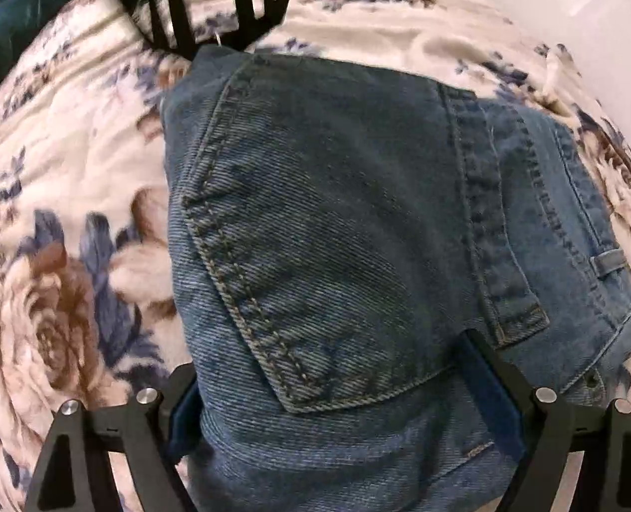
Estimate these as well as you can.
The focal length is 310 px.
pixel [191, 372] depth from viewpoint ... 0.085 m
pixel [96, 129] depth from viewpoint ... 0.189 m
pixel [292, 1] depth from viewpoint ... 0.272 m
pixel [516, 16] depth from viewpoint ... 0.318 m
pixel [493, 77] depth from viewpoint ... 0.216 m
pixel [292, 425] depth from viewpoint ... 0.075 m
